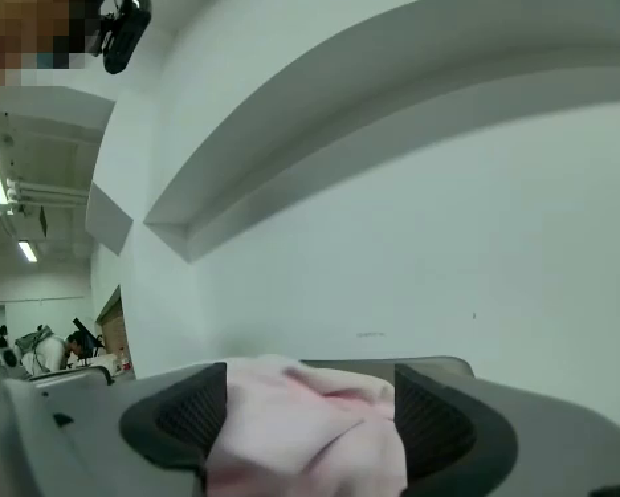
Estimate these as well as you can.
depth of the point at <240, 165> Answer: The z-distance from the camera to the point at <240, 165> is 46.3 cm.
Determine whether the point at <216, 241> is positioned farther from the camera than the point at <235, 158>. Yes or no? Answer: Yes.
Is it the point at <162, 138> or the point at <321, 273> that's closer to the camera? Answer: The point at <162, 138> and the point at <321, 273> differ in depth, and the closer of them is the point at <321, 273>.
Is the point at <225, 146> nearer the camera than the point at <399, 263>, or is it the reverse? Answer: In the comparison between the point at <225, 146> and the point at <399, 263>, the closer to the camera is the point at <399, 263>.
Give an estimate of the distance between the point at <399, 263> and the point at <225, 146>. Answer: From the point at <399, 263> to the point at <225, 146> it is 40.9 cm.
